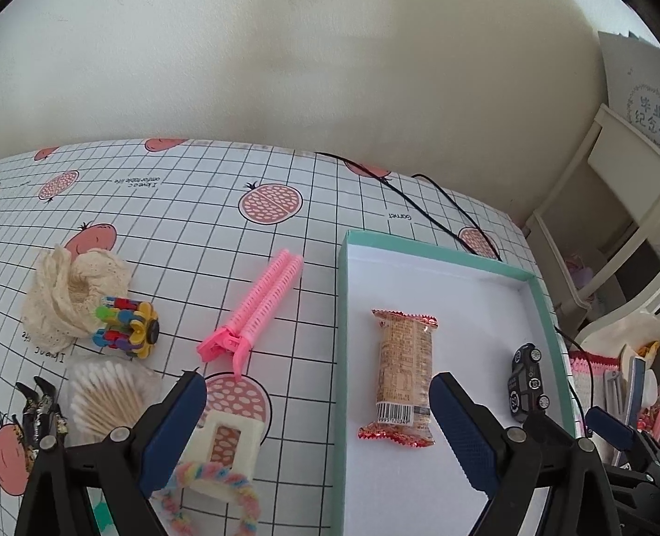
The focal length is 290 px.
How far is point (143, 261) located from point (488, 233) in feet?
1.350

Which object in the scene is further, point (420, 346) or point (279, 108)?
point (279, 108)

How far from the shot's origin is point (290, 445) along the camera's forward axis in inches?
6.06

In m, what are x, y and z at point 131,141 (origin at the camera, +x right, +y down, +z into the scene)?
(-0.297, -0.204, 0.328)

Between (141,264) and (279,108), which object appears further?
(279,108)

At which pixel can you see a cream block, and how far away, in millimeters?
[229,446], 124 millimeters

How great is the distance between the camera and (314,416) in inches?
6.69

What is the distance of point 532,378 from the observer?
0.186 m

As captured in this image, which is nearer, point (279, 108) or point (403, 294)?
point (403, 294)

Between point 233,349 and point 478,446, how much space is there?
0.478ft

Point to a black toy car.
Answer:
(527, 383)

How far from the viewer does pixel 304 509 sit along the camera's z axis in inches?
5.04

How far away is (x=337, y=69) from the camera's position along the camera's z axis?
1.104ft

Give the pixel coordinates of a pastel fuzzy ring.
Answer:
(215, 511)

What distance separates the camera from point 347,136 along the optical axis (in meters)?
0.419

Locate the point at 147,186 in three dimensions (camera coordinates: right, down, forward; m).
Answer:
(-0.210, -0.101, 0.275)

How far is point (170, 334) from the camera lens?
0.593 ft

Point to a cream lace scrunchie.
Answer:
(71, 297)

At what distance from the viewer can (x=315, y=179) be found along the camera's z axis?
0.334 metres

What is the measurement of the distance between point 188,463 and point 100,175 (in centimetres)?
36.6

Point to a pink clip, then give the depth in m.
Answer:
(257, 311), 0.183 m

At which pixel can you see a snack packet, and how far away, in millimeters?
(403, 379), 170 millimeters

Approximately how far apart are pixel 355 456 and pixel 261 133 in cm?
44.7
